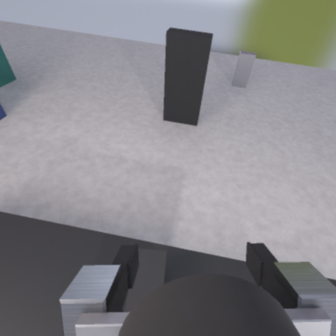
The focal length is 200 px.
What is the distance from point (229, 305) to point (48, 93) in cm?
270.4

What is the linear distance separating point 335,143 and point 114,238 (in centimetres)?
227.4

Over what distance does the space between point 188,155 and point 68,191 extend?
2.954 feet

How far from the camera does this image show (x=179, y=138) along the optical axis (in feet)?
5.976

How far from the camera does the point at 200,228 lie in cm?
120.2

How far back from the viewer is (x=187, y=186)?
4.685 ft

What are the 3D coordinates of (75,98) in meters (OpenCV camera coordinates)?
(-0.972, -0.735, 2.230)

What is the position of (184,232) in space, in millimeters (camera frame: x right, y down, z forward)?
(101, 374, 1182)

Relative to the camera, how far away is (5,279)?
441mm

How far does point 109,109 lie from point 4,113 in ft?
2.898

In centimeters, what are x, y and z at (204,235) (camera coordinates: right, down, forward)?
(21.1, 39.3, 117.1)

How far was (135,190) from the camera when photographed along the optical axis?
138.7cm

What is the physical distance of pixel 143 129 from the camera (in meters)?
1.898

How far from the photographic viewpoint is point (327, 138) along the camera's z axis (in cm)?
195.1

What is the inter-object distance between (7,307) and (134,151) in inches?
52.31

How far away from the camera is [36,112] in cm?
199.6

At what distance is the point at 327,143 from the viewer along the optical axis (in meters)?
1.897
